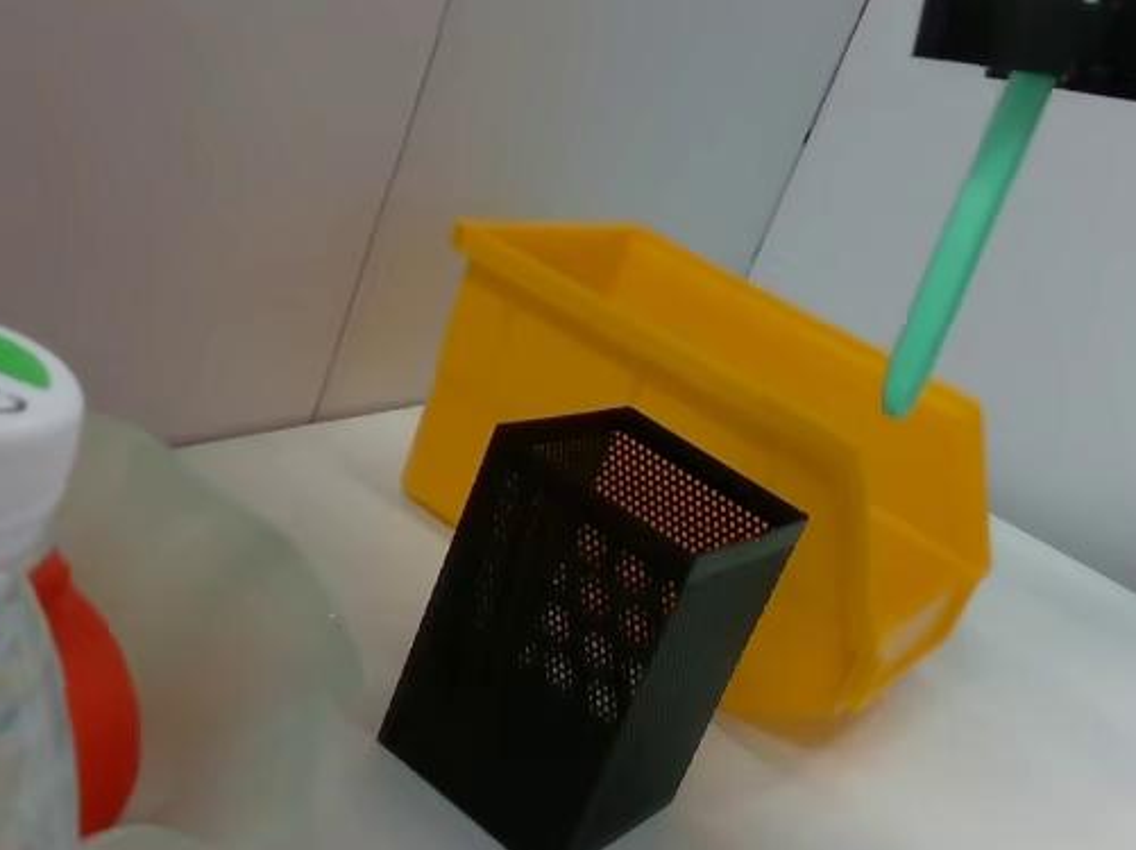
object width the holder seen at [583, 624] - 9.6 cm.
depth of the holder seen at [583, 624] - 37.3 cm.
